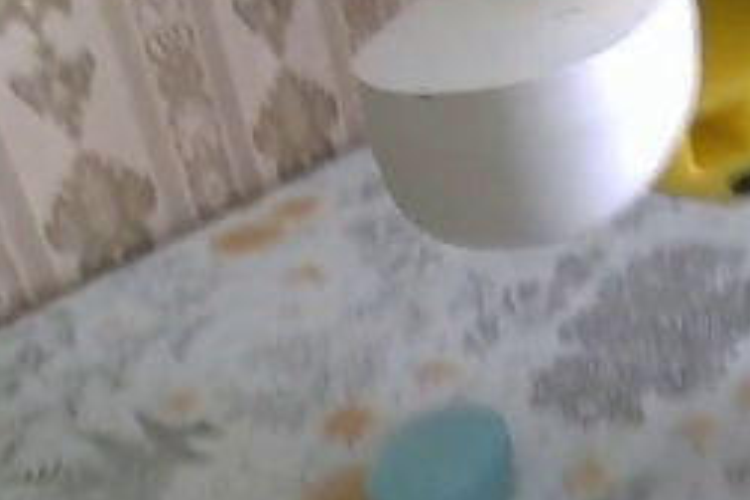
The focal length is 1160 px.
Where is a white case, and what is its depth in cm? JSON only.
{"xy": [534, 102], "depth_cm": 13.5}
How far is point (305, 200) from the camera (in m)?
0.67
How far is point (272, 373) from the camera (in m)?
0.49
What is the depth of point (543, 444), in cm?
42.3
